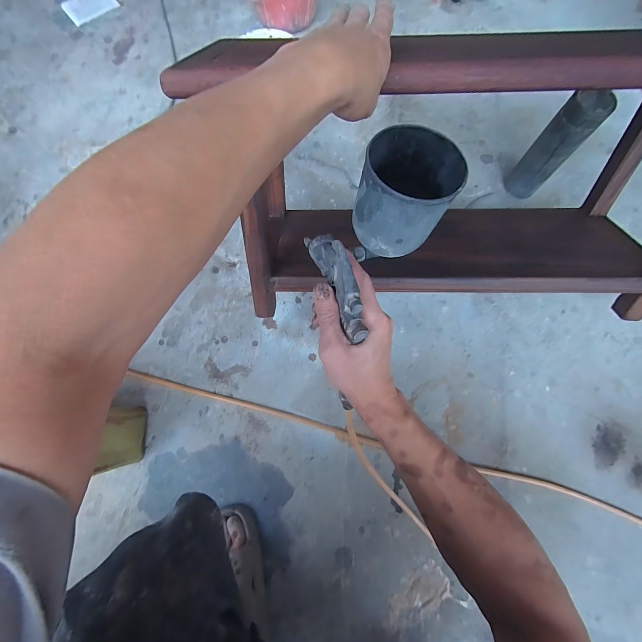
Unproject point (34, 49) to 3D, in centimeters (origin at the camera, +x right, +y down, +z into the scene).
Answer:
(-76.4, -72.4, 81.0)

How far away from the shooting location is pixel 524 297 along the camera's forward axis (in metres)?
0.62

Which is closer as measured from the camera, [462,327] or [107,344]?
[107,344]

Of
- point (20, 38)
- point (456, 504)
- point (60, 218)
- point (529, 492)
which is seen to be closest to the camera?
point (60, 218)

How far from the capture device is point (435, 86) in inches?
11.27

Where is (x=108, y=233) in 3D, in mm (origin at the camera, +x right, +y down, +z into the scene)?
(-93, -38, 133)

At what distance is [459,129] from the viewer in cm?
71.0

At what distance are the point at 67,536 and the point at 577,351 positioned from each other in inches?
30.72

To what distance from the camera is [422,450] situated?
28.6 cm

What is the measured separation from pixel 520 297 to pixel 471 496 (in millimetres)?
493

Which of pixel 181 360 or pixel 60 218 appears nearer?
pixel 60 218

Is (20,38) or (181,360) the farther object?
(20,38)

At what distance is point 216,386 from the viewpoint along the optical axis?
2.008 ft

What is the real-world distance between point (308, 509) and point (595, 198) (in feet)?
2.52

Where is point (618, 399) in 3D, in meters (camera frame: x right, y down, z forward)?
(0.568, 0.149, 0.580)

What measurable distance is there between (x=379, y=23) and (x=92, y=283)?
32.1 centimetres

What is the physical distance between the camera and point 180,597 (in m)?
0.20

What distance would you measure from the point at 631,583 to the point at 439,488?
556mm

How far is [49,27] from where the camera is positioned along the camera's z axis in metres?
0.82

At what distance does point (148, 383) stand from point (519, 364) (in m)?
0.74

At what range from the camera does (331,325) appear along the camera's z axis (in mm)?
293

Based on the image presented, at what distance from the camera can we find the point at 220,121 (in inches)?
6.39

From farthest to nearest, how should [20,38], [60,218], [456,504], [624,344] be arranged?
[20,38], [624,344], [456,504], [60,218]
